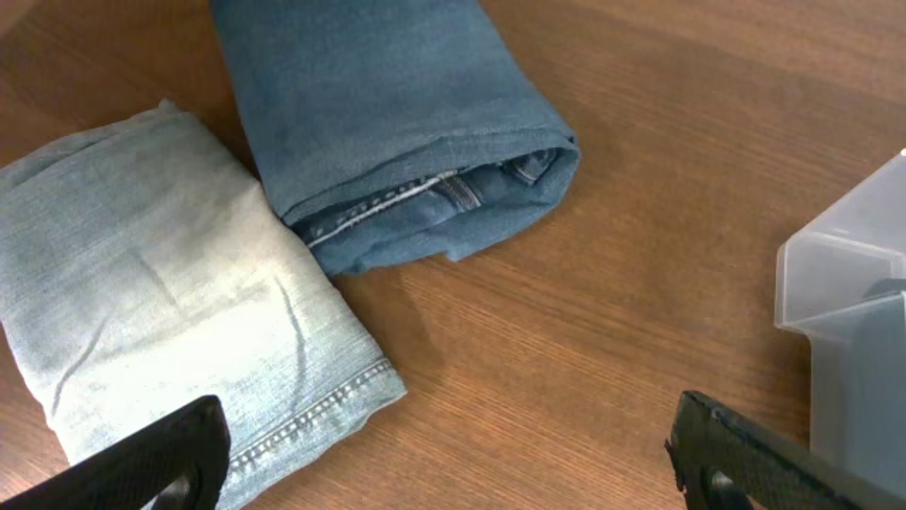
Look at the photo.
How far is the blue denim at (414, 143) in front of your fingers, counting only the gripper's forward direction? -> 19.8 centimeters.
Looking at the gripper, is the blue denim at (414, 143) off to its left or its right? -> Left.
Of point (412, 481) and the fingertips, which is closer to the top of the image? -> The fingertips.
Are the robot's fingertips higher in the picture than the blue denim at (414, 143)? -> No.
